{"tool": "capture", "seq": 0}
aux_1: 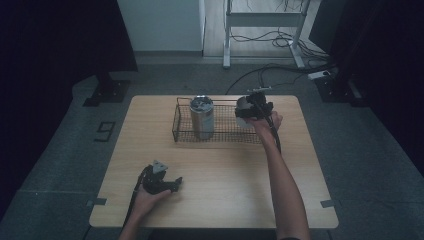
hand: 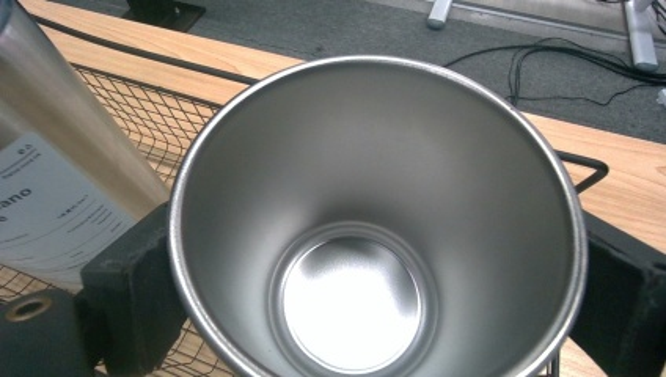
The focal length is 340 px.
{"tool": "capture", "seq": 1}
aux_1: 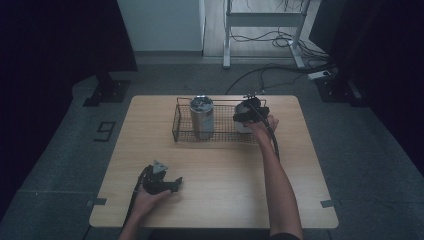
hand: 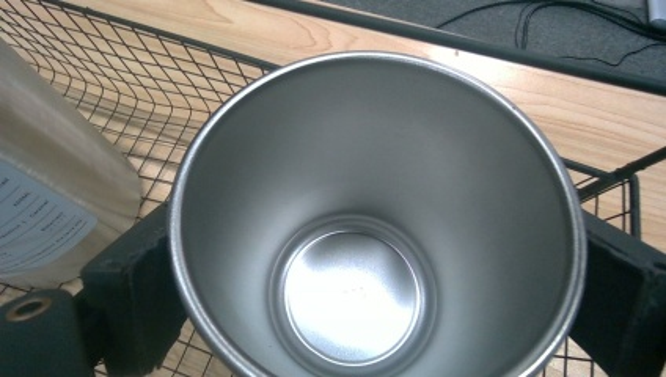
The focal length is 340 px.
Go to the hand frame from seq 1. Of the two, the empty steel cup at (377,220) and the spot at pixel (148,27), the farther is the spot at pixel (148,27).
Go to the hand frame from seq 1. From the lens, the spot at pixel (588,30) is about 1191 mm away.
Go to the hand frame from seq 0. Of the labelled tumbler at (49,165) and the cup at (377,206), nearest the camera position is the cup.
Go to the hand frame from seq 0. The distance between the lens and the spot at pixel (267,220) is 97 mm.
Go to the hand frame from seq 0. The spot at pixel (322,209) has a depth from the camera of 108 mm.
